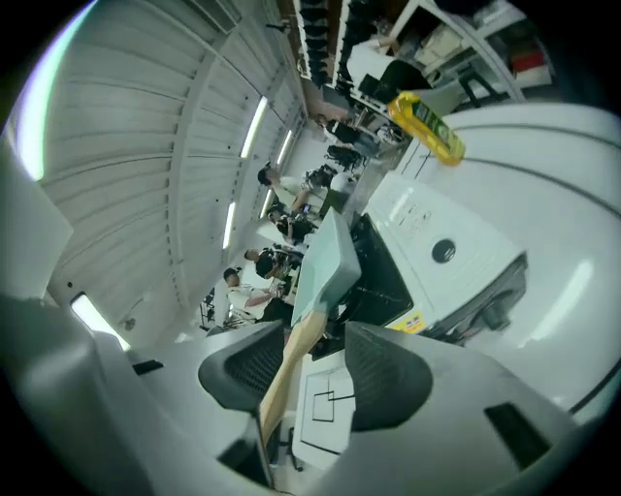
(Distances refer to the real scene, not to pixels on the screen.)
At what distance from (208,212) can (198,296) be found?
231.4 cm

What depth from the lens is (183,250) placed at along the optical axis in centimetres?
237.2

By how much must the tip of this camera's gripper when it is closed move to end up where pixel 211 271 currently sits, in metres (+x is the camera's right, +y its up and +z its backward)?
(-3.145, -0.629, -3.864)

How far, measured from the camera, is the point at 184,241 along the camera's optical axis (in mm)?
2316

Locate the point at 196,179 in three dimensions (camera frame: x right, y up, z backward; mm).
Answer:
(-1995, 1198, -1977)

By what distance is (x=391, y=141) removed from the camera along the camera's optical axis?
1.879m

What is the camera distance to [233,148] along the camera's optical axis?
99.83 inches

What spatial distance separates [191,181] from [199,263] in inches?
83.00

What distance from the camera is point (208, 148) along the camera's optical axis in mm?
1868

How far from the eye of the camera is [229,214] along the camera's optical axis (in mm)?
2971

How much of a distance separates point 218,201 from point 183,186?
127.4 cm

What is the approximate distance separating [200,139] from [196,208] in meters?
1.272

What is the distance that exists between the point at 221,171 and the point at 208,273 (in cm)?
292.3

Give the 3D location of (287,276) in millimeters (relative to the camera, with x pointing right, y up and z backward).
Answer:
(-392, -413, -2202)

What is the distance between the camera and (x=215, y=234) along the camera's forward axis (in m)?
3.522

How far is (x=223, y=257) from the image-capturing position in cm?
438.4

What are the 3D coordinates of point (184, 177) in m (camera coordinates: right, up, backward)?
(-1.987, 1.115, -1.704)

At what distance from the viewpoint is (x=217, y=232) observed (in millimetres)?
3590

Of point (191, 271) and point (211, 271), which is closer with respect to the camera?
point (191, 271)

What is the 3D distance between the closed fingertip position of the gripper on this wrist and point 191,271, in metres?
4.020

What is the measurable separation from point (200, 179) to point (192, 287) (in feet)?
8.829
